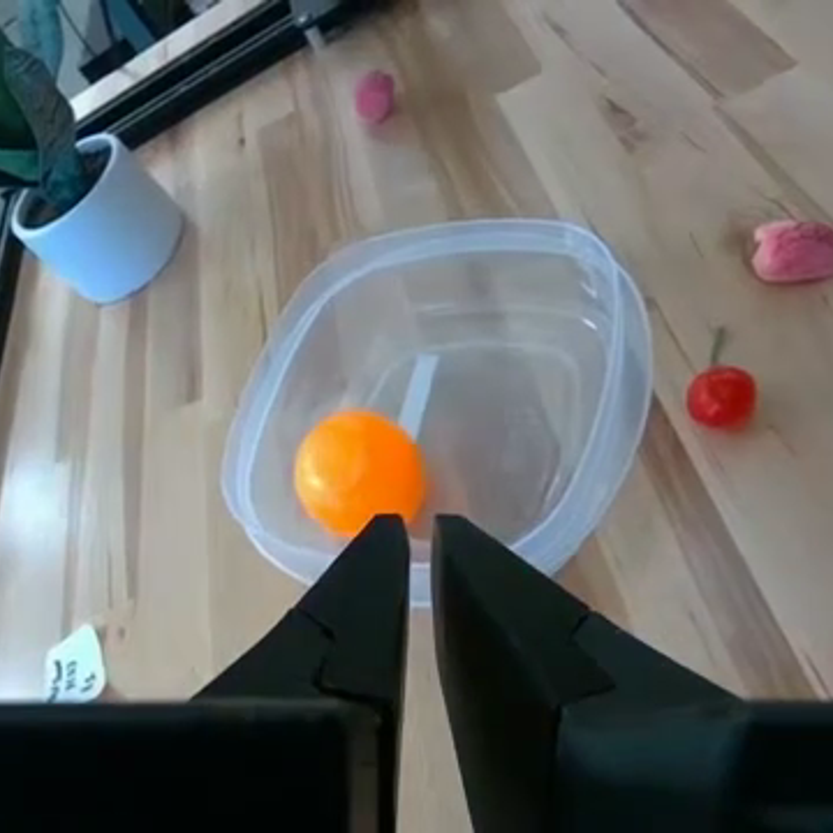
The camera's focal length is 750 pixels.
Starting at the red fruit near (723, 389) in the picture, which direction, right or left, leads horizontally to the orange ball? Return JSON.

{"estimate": "left"}

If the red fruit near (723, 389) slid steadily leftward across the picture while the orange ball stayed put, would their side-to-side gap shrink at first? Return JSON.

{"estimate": "yes"}

